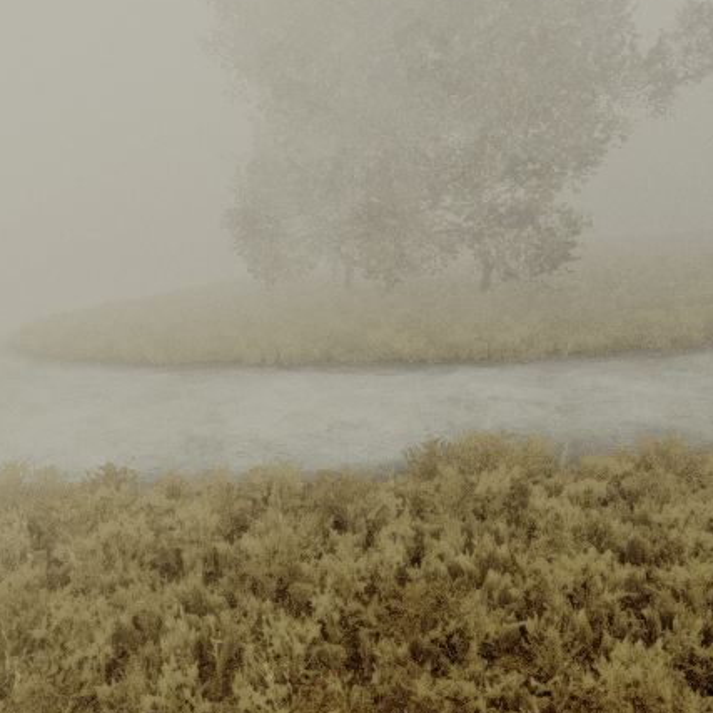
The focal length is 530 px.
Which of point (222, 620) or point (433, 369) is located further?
point (433, 369)

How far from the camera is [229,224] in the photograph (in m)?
24.1

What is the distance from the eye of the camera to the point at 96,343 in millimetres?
17073

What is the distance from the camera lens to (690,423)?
30.1 ft

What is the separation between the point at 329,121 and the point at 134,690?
2171 cm

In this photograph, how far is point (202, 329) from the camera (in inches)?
743

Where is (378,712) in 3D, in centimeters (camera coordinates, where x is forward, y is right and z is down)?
(368, 15, 256)

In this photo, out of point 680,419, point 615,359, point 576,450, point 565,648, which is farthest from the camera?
point 615,359

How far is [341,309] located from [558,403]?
12.1 metres

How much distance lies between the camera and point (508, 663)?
4.14m

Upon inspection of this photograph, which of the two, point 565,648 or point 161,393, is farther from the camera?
point 161,393

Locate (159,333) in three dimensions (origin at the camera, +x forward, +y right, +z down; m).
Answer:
(18.04, -6.92, -0.78)

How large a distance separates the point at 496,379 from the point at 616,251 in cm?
3087

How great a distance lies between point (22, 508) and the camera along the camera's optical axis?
6.27 m

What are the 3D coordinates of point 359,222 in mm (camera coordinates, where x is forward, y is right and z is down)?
(21379, -10, -5064)

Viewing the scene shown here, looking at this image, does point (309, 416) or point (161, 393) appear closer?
point (309, 416)

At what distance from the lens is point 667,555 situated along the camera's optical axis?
531 cm

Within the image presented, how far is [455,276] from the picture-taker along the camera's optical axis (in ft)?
104

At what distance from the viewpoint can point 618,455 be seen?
728 cm

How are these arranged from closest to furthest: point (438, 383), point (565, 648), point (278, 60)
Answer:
point (565, 648), point (438, 383), point (278, 60)

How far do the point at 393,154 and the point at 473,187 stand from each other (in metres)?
3.60

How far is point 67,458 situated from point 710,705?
9127 millimetres
